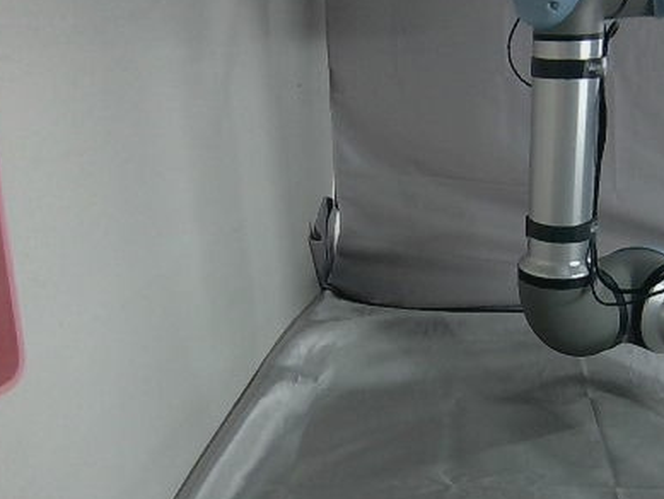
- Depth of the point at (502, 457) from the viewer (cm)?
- 81.9 centimeters.
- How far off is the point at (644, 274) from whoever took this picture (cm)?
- 93.4 centimeters.
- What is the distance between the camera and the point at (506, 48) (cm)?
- 128.2 centimeters.
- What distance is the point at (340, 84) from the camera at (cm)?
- 135.8 centimeters.
